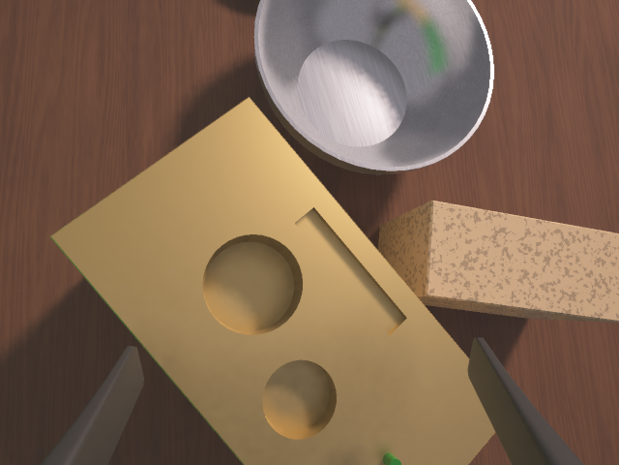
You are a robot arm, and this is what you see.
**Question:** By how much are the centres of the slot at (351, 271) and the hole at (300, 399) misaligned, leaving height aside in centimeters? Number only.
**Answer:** 5

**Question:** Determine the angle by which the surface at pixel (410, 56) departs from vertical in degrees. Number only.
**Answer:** 46

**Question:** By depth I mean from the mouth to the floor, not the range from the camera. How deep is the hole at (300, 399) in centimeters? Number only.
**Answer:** 1

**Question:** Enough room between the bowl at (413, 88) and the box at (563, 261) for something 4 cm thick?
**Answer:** no

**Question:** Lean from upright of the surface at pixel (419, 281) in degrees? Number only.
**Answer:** 0

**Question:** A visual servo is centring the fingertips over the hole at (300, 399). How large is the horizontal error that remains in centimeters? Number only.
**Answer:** 2

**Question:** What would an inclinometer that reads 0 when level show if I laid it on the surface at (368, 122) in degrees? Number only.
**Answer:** 0

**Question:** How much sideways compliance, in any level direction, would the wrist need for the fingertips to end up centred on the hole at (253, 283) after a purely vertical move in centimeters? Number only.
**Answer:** 3

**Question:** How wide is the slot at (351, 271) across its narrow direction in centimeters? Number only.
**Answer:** 1

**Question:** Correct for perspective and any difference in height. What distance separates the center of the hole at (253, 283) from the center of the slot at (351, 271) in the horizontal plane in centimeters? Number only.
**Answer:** 4

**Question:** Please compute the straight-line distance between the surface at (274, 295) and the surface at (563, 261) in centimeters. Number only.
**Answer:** 14

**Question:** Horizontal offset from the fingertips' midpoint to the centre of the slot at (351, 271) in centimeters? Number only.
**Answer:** 4

